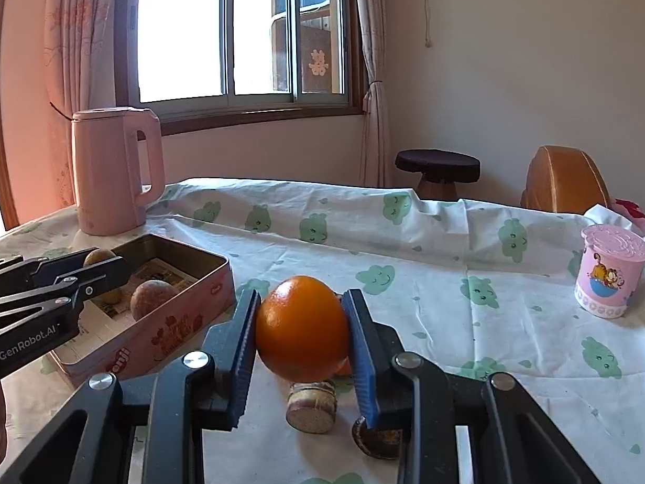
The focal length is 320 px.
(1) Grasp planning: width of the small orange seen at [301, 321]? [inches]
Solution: Best guess: 1.2 inches.
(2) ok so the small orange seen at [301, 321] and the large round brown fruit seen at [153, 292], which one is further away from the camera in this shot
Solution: That's the large round brown fruit.
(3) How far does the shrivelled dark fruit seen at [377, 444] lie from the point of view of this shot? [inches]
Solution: Depth: 6.0 inches.
